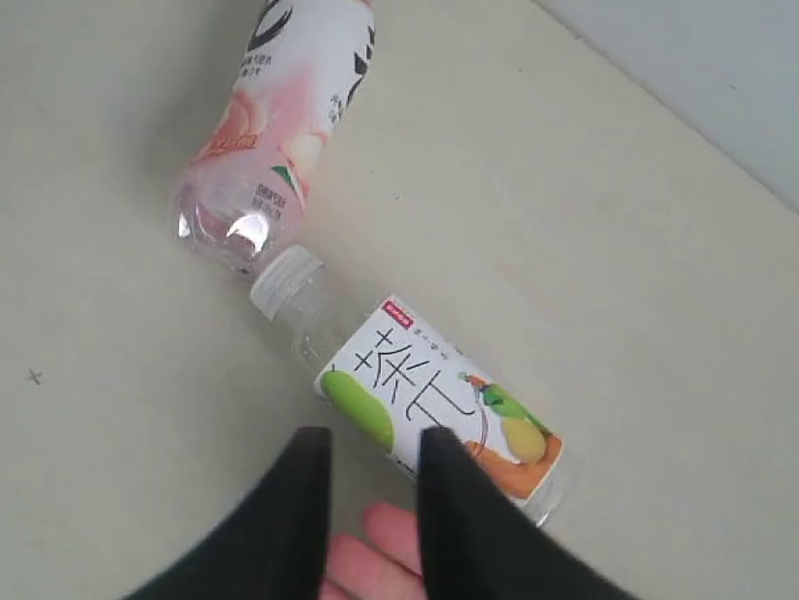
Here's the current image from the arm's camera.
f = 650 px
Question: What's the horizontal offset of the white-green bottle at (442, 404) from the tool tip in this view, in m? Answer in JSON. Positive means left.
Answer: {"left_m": -0.035}

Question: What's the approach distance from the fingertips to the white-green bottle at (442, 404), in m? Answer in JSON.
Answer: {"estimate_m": 0.166}

